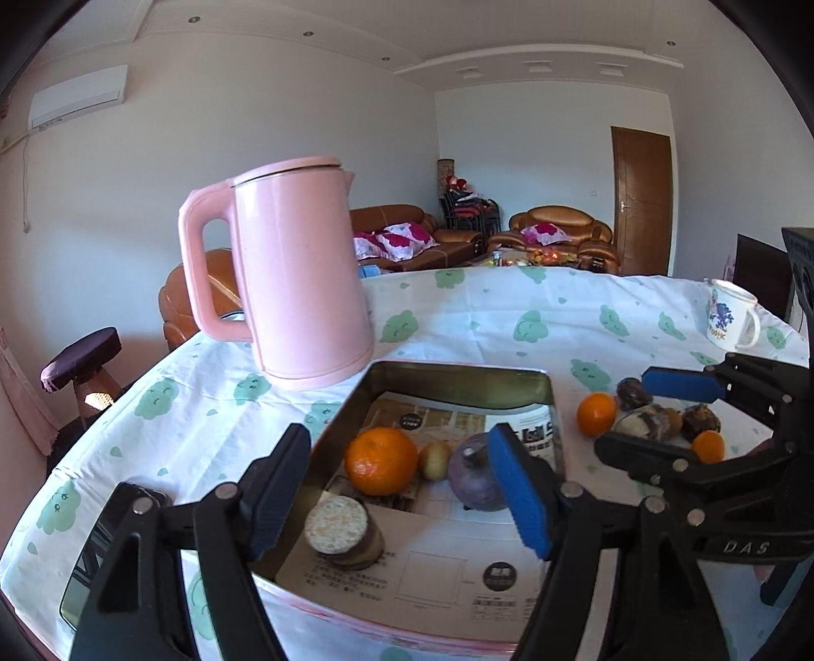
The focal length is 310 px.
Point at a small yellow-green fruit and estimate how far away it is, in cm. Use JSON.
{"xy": [434, 460], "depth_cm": 18.9}
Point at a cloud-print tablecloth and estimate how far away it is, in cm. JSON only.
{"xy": [509, 325], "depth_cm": 39.6}
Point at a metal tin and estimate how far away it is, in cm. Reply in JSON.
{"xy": [448, 379], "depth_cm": 25.5}
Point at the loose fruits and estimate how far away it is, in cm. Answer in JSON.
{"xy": [656, 419], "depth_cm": 16.7}
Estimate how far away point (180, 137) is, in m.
1.458
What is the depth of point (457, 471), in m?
0.163
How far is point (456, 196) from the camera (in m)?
3.826
